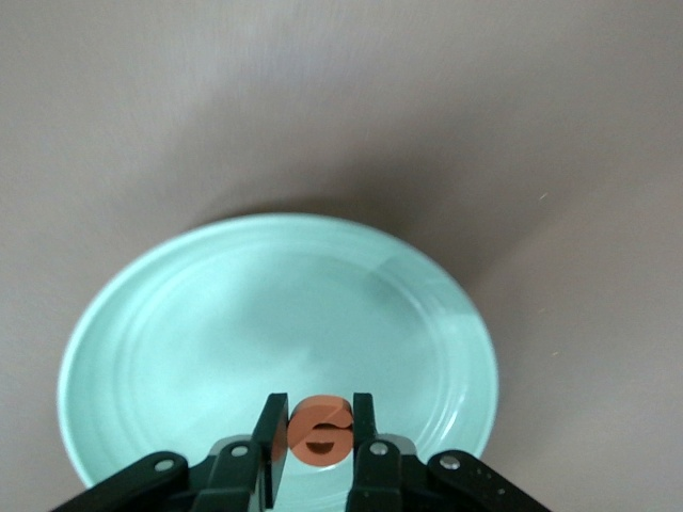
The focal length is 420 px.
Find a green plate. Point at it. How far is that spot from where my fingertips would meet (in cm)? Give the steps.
Where the fingertips would meet: at (318, 416), depth ≈ 16.4 cm
Green plate: at (248, 308), depth ≈ 18.5 cm
Forward = object depth − fingertip depth = 18.5 − 16.4 = 2.1 cm
Right of the fingertips ≈ -3.3 cm
Down from the fingertips ≈ -4.1 cm
Total distance = √(forward² + right² + down²) = √(2.1² + (-3.3)² + (-4.1)²) = 5.7 cm
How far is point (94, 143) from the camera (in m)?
0.162
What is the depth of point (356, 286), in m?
0.184
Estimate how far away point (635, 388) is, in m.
0.233
